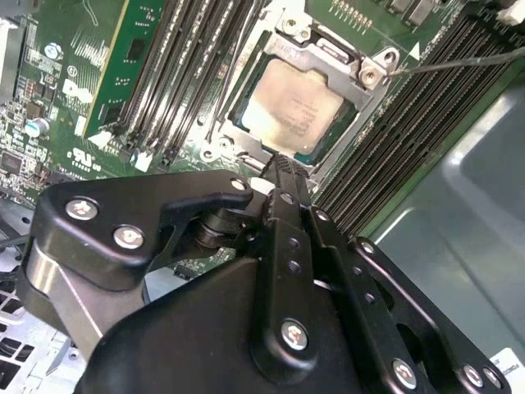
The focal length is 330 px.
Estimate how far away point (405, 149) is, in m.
0.184
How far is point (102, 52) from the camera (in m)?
0.164
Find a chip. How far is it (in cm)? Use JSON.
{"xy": [292, 108], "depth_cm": 16.8}
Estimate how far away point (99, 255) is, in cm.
6.4
